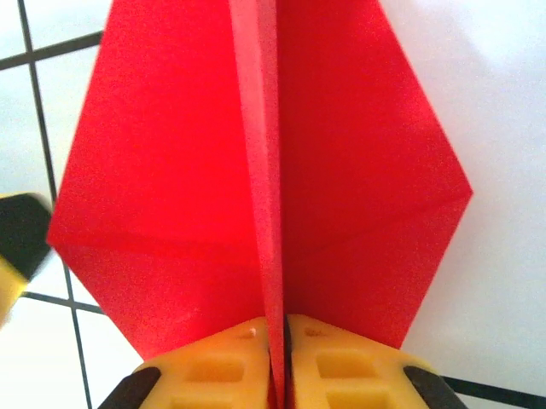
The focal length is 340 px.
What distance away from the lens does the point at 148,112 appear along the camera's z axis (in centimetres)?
8.8

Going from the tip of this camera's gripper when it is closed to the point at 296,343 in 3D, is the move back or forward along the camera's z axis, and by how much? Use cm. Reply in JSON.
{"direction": "back", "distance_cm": 2.1}

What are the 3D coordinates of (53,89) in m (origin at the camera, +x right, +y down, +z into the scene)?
(-0.082, -0.044, 0.124)

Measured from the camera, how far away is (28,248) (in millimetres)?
104

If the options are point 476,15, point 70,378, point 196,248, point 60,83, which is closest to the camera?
point 476,15

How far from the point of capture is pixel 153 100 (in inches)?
3.42

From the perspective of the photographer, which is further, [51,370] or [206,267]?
[51,370]

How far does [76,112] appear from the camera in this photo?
0.122 meters

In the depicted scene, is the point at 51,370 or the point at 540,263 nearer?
the point at 540,263

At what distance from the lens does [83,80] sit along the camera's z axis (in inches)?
4.62

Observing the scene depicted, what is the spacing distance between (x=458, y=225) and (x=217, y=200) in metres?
0.060

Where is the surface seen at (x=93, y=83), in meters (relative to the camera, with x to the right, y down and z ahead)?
(-0.047, -0.032, 0.087)

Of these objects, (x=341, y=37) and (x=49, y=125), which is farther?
(x=49, y=125)

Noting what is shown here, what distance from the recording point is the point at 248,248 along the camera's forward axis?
94mm

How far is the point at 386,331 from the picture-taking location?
86 mm

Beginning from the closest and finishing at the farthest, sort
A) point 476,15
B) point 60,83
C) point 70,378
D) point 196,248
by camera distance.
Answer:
point 476,15
point 196,248
point 60,83
point 70,378

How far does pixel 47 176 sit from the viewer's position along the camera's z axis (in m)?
0.135

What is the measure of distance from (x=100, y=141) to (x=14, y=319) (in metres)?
0.134

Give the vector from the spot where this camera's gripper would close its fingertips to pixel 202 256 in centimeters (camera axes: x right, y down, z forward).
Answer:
(-2.2, -2.1, 0.3)

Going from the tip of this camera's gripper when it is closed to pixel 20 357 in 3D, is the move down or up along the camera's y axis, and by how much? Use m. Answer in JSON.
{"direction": "down", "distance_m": 0.042}

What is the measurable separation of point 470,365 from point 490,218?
0.121 ft

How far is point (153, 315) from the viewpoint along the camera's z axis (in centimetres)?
10.3

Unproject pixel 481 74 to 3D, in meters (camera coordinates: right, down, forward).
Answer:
(0.044, -0.028, 0.070)

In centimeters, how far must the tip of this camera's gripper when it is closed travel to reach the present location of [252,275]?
1.7

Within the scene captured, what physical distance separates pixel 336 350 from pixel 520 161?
5.5 cm
